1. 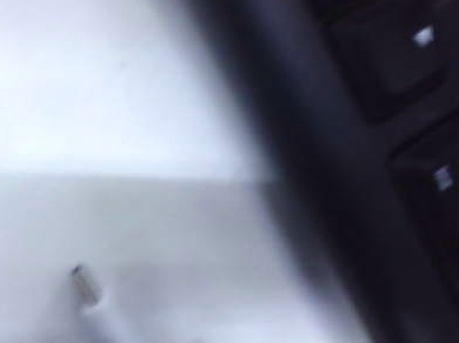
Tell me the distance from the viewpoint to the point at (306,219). 114 millimeters
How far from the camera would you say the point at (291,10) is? 92 millimeters
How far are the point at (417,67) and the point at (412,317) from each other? 46 millimeters
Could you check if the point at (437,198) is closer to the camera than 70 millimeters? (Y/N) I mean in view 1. N
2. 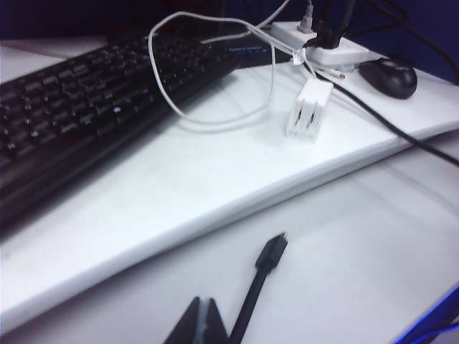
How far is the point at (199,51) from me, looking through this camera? 392 millimeters
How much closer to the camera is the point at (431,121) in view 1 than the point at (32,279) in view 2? 84 millimeters
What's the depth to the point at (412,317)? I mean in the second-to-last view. 104 millimeters
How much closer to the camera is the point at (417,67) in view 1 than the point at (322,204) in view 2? 233 millimeters
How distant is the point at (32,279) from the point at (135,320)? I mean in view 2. 71 millimeters
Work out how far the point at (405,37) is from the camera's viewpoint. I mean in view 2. 760 millimeters
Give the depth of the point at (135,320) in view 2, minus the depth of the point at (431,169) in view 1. 122 millimeters
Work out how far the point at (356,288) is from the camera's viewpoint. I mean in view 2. 261 millimeters
